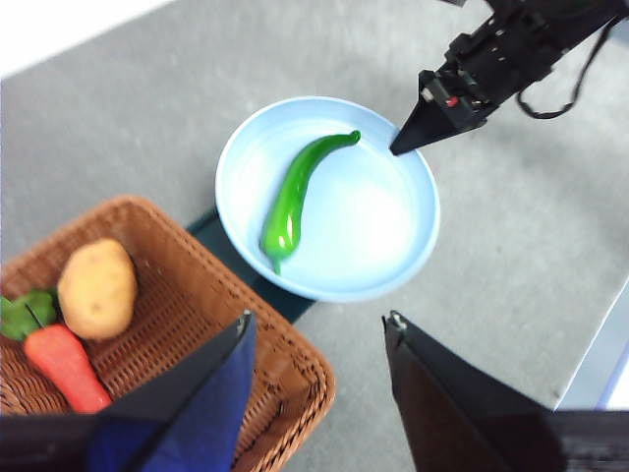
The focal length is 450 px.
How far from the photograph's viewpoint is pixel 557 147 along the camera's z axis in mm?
620

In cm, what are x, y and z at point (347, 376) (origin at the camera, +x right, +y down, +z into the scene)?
(2.4, 13.3, 42.7)

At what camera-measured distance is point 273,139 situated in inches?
16.87

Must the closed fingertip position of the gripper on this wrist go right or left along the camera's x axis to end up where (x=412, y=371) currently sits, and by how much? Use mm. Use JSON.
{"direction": "right", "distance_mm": 21}

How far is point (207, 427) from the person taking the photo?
0.297ft

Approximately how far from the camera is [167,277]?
1.493 ft

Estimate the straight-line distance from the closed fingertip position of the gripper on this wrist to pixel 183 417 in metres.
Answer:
0.059

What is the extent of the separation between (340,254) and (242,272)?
0.117 meters

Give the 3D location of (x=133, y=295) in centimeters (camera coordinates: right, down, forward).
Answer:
(-17.3, 5.4, 41.0)

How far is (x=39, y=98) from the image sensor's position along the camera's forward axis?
602 mm

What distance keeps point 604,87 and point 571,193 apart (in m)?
0.251

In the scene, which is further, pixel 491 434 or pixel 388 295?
pixel 388 295

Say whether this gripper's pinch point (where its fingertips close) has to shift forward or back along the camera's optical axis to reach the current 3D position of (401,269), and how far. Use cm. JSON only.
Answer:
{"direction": "forward", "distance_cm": 27.7}

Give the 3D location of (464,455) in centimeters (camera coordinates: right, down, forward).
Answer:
(2.5, 3.9, 8.0)

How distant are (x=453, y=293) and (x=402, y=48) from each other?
1.421ft

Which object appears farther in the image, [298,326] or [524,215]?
[524,215]

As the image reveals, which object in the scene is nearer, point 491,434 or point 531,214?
point 491,434

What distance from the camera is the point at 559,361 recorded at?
45.0cm

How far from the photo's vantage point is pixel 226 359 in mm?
100

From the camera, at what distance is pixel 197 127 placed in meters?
0.596

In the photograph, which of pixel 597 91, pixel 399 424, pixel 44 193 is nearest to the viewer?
pixel 399 424

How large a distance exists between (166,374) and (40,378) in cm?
36.0

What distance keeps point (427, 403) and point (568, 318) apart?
45.3 centimetres

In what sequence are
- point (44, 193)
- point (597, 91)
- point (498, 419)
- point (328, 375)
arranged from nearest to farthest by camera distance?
1. point (498, 419)
2. point (328, 375)
3. point (44, 193)
4. point (597, 91)

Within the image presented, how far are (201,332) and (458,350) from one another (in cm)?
25.4

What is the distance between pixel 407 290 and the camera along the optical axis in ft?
1.570

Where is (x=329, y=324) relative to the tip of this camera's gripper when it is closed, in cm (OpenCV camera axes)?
(0.8, 6.3, 31.9)
